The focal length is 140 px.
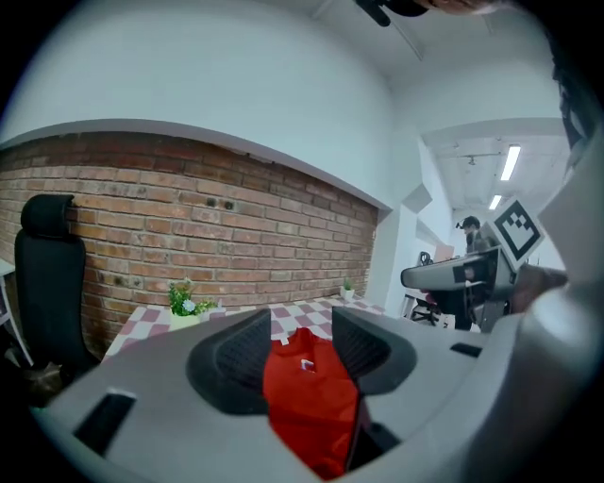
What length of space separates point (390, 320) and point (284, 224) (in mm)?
631

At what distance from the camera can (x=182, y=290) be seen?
351 millimetres

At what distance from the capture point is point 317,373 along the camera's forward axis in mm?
295

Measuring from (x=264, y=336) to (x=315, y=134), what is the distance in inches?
28.36

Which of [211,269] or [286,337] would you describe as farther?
[211,269]

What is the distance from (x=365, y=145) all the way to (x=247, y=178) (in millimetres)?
724

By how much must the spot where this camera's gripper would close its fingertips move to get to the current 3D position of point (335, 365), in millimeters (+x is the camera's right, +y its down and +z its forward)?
(85, 301, 212)

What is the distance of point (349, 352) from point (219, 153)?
2.287 feet

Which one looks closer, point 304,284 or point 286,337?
point 286,337

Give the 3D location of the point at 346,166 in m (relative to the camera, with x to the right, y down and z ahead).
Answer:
(0.226, -0.383, 0.666)

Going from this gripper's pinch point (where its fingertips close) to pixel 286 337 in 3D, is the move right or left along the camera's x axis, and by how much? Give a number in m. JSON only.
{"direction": "left", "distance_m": 0.066}

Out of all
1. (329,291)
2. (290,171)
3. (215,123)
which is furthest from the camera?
(329,291)

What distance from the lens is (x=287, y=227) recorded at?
682 millimetres

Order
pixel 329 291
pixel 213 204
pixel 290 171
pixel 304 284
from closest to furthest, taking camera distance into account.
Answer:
pixel 213 204
pixel 290 171
pixel 304 284
pixel 329 291

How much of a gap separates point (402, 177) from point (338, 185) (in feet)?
2.025

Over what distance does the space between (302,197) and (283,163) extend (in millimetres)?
197

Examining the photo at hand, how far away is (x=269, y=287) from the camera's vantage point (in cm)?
66.0

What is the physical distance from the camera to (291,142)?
497mm

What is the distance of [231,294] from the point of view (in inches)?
22.37

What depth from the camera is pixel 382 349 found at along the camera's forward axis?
52mm

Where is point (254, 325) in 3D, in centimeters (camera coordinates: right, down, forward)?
(-2.8, 4.9, 7.2)

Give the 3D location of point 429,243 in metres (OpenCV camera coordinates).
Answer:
(2.461, 0.058, 2.223)

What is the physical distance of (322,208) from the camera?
30.75 inches

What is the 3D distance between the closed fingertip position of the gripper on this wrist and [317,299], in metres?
0.761

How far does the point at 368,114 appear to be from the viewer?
74.8 cm

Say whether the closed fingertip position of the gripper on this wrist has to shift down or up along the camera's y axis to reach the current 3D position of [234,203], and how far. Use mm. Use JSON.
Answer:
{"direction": "up", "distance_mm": 208}

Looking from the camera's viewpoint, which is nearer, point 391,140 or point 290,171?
point 290,171
